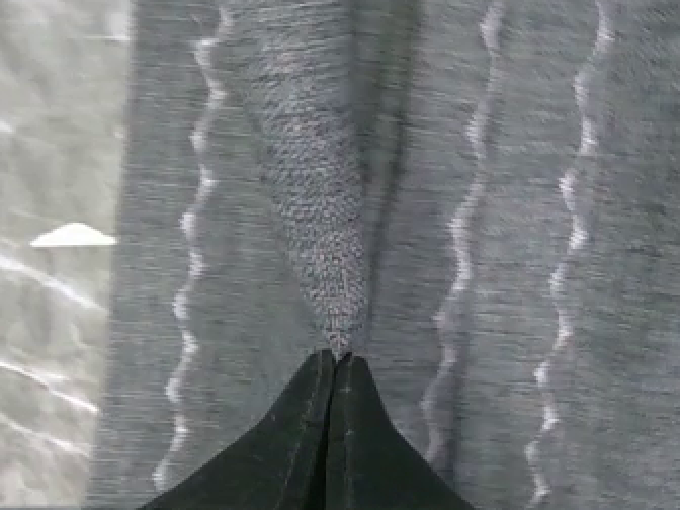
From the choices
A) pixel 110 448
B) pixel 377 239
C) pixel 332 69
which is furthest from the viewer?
pixel 110 448

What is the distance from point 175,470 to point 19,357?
0.180 feet

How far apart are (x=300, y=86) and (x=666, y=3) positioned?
82 mm

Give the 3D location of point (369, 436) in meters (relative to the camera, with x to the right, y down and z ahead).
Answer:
(0.004, 0.023, 0.101)

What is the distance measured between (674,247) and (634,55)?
4.4cm

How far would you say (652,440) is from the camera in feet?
0.615

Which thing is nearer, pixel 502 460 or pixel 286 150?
pixel 286 150

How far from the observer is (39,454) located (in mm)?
230

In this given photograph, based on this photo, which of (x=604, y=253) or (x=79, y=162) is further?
(x=79, y=162)

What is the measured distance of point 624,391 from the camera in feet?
0.613

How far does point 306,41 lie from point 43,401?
0.130m

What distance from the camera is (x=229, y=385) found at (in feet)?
0.682

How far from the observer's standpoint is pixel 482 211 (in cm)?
18.6

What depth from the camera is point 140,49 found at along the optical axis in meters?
0.198

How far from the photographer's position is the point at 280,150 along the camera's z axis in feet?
0.553

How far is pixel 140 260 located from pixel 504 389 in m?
0.099

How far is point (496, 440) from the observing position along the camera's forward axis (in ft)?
0.641

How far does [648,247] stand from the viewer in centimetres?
18.1

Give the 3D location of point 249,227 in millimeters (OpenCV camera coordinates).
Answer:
(-22, -7, 201)

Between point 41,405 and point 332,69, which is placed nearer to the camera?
point 332,69

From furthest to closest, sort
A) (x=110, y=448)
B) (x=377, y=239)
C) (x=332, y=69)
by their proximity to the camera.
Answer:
(x=110, y=448), (x=377, y=239), (x=332, y=69)

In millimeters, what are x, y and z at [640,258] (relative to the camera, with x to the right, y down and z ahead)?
(70, 1, 182)

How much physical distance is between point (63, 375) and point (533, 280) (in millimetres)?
131
